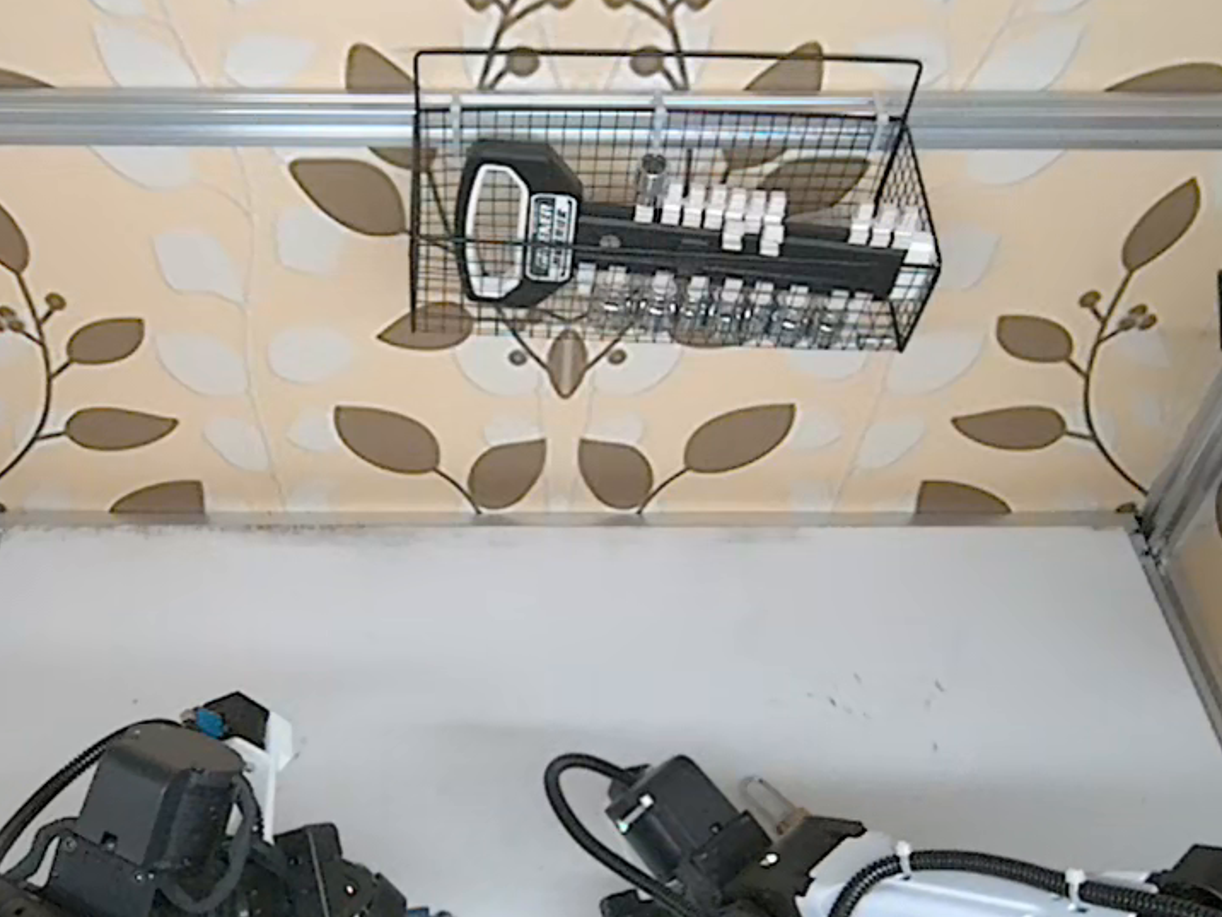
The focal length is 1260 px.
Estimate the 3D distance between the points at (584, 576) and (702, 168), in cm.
41.3
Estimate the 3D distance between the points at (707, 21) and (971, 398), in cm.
44.6
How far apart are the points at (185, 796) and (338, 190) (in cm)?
60.6
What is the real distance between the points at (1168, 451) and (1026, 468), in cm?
13.1
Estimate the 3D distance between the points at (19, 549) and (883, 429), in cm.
84.3
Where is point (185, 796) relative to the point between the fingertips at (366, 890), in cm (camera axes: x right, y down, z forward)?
-6.3, -7.8, -18.7
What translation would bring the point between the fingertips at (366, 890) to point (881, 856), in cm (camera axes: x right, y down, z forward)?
27.3, -3.8, -10.5
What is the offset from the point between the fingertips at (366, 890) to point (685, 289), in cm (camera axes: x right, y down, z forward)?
21.1, -39.6, 13.7
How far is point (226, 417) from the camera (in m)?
1.172
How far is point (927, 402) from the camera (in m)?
1.159
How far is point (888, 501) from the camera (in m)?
1.242
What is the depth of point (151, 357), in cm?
112.2
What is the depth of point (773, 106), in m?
0.920
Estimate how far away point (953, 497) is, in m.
1.244
